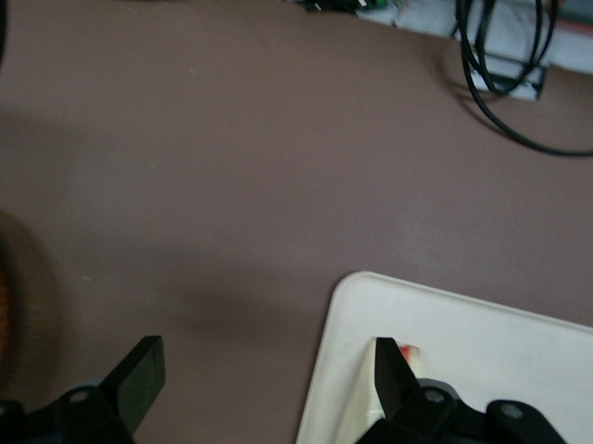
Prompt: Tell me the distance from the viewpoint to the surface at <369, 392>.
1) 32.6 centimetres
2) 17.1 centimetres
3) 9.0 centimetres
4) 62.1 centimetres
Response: 1

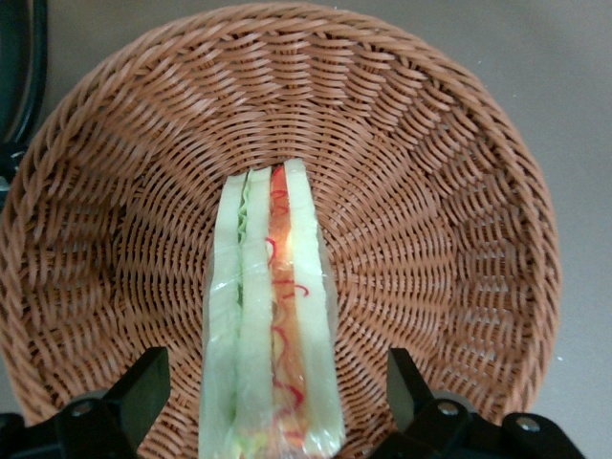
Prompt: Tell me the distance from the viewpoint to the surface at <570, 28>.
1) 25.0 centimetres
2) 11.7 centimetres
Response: 1

